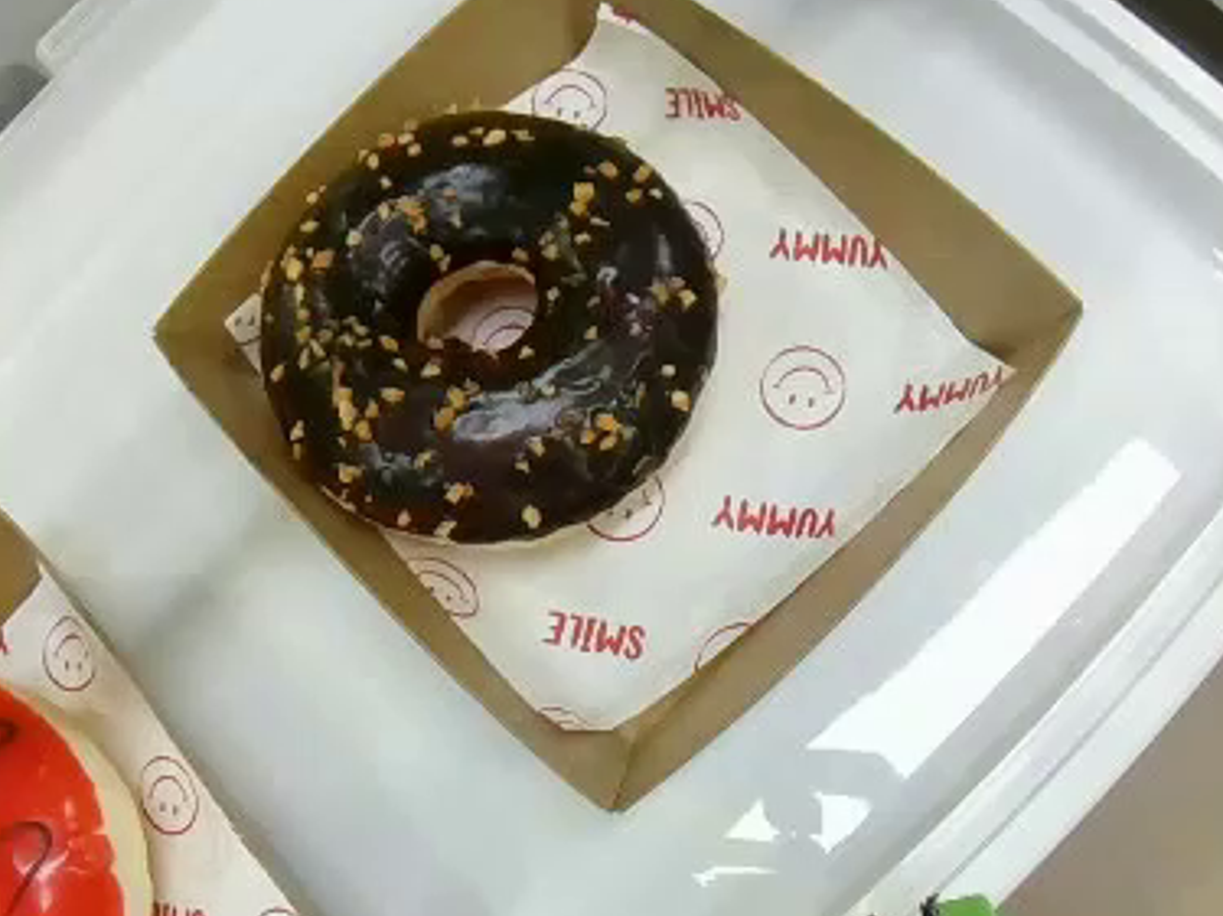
How much jaw opening does the chocolate donut seen at 451,441 require? Answer in centimetres.
Answer:
Approximately 8.7 centimetres
How far away does the chocolate donut seen at 451,441 sit from the point where this was shot? Answer in centimetres.
Answer:
Approximately 21.3 centimetres
